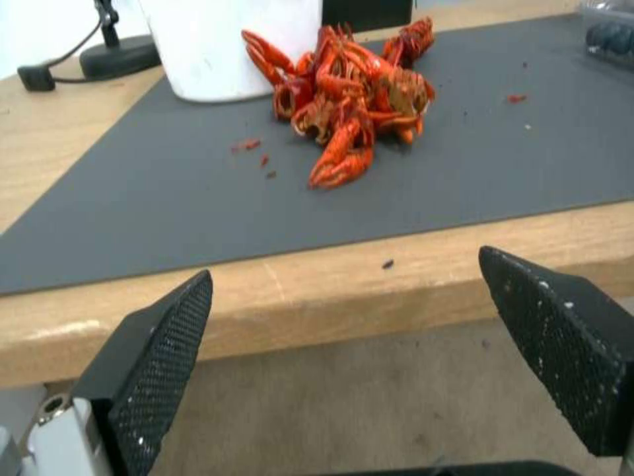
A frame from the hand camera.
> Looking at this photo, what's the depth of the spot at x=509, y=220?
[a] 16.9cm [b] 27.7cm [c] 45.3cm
[a]
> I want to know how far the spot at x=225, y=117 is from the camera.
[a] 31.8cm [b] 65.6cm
[a]
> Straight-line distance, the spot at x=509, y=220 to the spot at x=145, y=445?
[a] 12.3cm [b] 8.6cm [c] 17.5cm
[c]
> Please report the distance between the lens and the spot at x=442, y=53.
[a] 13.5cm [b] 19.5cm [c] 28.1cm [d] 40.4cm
[d]
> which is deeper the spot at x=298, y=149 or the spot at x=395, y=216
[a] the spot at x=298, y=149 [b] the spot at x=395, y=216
[a]
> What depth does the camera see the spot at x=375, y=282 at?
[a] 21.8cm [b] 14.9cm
[b]
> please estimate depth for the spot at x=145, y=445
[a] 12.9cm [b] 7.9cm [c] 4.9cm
[b]
